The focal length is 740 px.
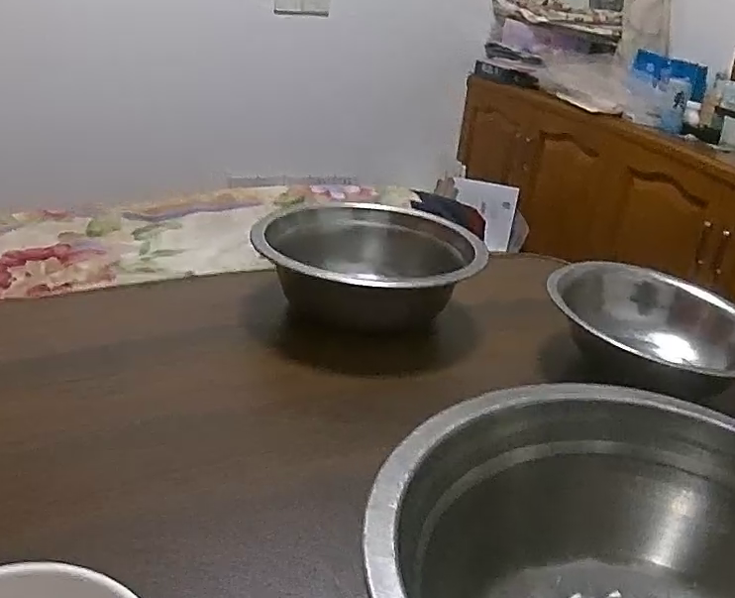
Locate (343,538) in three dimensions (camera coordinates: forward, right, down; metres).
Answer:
(0.254, -0.009, 0.085)

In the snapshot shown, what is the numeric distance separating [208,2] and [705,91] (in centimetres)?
144.3

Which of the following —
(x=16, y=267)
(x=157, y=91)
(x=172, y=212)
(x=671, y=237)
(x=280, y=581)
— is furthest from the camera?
(x=157, y=91)

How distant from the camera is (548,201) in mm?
2079

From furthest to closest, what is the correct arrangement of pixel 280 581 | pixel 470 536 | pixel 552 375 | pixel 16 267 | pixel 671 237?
pixel 671 237, pixel 16 267, pixel 552 375, pixel 280 581, pixel 470 536

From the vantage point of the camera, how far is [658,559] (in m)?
0.221

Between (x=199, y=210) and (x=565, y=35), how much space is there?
4.427 ft

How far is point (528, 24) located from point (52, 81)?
4.666 feet

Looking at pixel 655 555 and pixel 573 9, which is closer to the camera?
pixel 655 555

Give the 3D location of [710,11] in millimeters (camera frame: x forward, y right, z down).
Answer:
(1949, 984, -926)

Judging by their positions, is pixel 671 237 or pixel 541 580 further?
pixel 671 237

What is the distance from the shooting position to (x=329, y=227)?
474mm

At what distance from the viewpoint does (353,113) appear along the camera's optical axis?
2357mm

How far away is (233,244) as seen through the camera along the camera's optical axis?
1322 millimetres

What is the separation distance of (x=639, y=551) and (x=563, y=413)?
0.055 meters

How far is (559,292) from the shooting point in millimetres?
411

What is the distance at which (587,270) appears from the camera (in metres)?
0.437

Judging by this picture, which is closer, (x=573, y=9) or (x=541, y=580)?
(x=541, y=580)

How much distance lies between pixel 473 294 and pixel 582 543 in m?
0.268

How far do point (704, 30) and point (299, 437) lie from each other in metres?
2.152

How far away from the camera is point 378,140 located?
2.430 meters

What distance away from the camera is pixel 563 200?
2.013m

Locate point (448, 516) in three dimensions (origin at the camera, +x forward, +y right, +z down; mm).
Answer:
(202, 23, 61)
